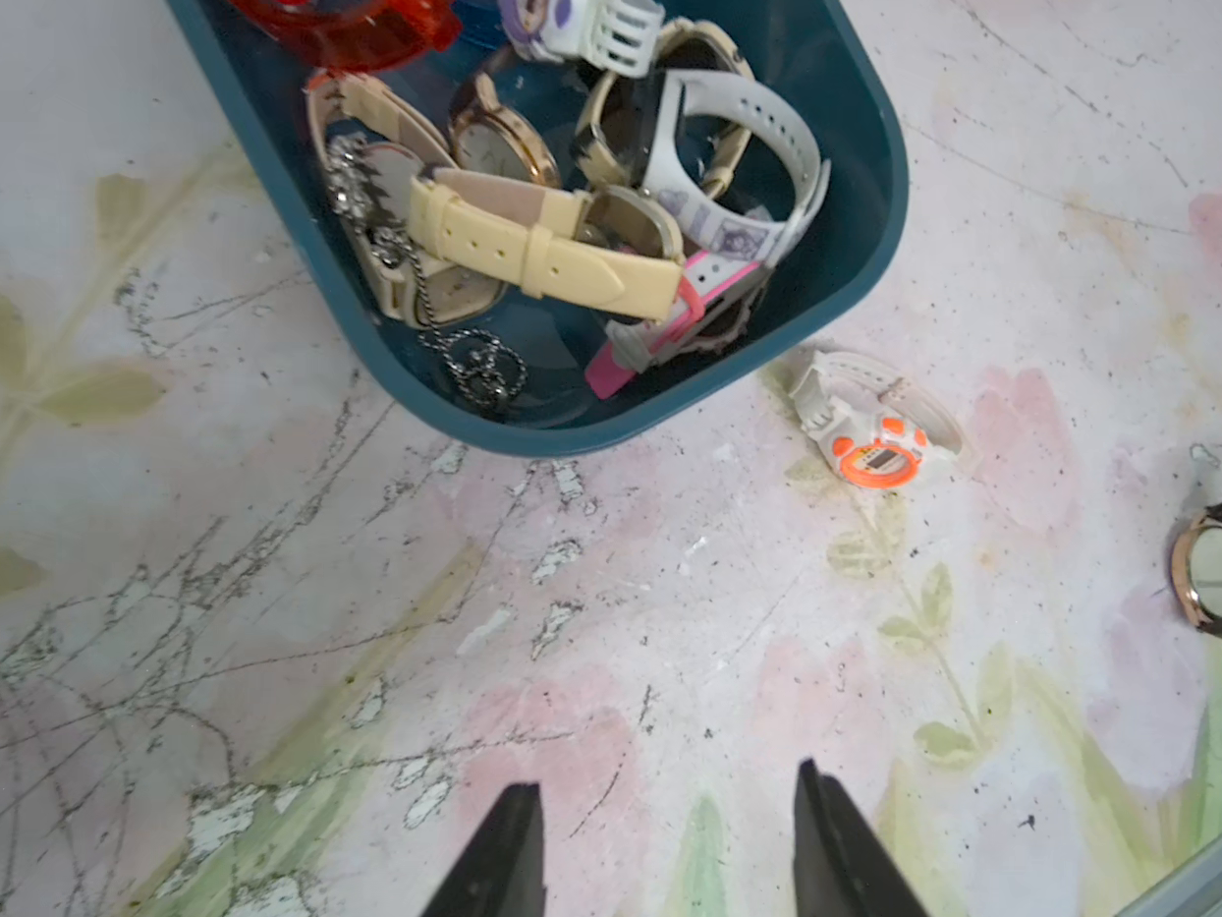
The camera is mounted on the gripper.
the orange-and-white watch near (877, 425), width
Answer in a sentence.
I'd put it at 5.2 cm.
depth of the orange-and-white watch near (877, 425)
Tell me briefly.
Depth: 22.0 cm.
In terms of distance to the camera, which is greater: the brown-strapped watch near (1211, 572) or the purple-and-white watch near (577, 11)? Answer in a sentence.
The brown-strapped watch is deeper.
